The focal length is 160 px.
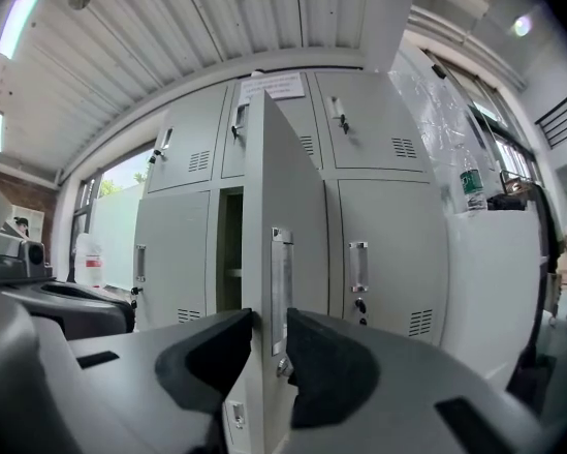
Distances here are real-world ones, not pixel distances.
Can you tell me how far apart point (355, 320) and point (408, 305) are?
0.429 feet

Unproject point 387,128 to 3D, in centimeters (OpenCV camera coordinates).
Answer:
(29.5, -27.4, 35.8)

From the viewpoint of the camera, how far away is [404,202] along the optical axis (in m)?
0.322

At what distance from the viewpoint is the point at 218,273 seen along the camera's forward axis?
1.135 feet

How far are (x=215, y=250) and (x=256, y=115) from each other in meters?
0.305

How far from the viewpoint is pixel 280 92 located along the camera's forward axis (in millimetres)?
414

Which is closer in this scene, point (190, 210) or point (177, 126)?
point (190, 210)

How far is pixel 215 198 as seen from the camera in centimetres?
37.2

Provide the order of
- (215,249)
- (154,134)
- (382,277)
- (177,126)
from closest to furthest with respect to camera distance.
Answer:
(382,277)
(215,249)
(177,126)
(154,134)

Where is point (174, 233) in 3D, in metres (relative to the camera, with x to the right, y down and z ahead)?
(-0.293, 0.015, 0.361)

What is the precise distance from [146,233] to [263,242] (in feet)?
1.501

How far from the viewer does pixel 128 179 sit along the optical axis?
1410mm

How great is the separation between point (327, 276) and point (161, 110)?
2.005m

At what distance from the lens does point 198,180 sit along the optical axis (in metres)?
0.388

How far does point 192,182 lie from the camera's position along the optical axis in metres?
0.390

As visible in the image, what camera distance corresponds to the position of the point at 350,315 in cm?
29.2

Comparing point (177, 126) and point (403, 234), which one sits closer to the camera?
point (403, 234)

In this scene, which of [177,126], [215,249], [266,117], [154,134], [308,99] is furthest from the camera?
[154,134]

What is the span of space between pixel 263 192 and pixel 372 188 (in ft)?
1.036

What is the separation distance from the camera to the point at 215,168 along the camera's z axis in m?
0.389

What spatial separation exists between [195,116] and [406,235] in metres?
0.730

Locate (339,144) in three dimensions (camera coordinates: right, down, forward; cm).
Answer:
(14.3, -20.9, 36.3)
